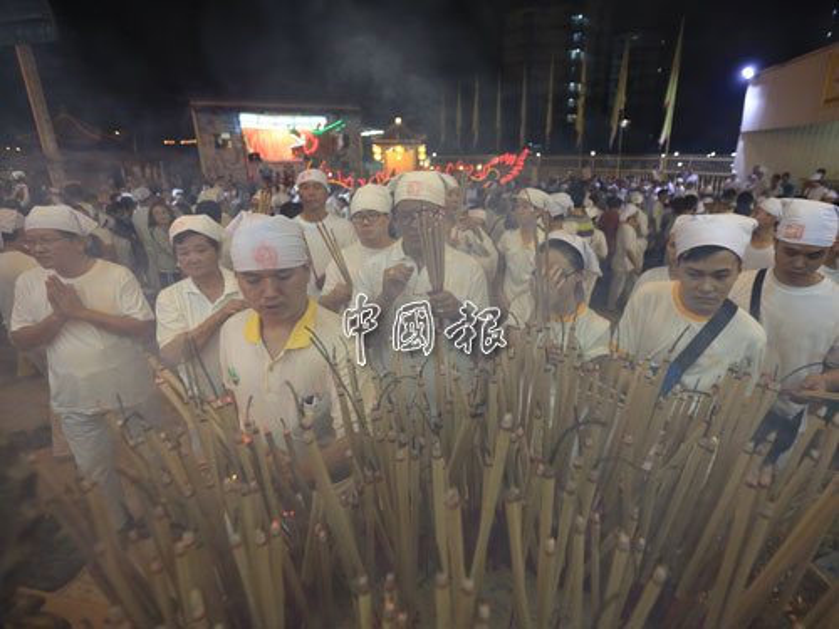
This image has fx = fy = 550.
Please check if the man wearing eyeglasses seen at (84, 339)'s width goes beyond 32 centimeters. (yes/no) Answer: yes
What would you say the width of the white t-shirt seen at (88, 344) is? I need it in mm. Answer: 469 millimeters
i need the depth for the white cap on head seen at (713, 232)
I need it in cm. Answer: 185.5 centimeters
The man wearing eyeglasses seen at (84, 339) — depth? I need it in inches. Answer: 88.1 inches
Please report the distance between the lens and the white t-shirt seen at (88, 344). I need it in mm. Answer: 2236 millimeters
